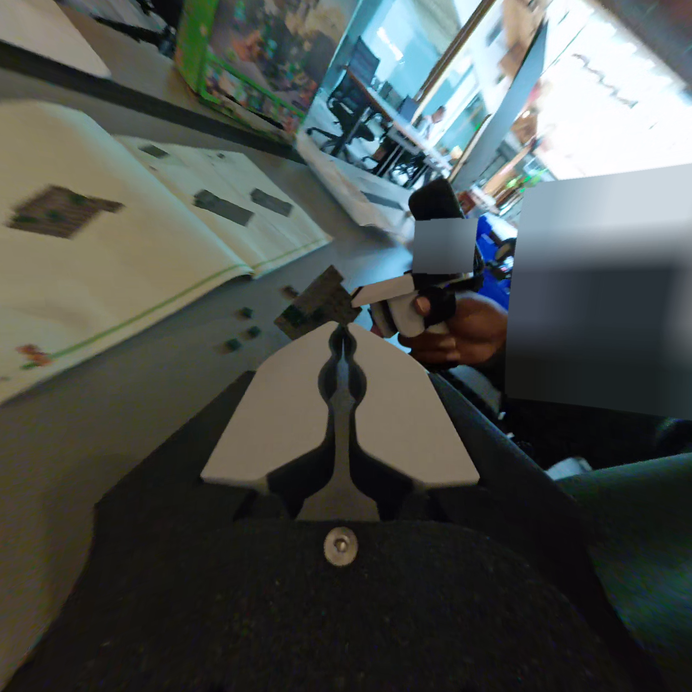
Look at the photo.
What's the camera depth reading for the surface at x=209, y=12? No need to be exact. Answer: 0.38 m
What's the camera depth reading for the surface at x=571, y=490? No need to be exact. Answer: 0.26 m
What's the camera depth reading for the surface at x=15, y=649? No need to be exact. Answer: 0.10 m
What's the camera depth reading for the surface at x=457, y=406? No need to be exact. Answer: 0.08 m
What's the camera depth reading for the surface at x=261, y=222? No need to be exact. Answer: 0.34 m
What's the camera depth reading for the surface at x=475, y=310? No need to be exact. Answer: 0.30 m
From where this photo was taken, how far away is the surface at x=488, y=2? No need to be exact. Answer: 3.85 m
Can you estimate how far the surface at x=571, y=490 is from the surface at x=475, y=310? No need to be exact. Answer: 0.18 m
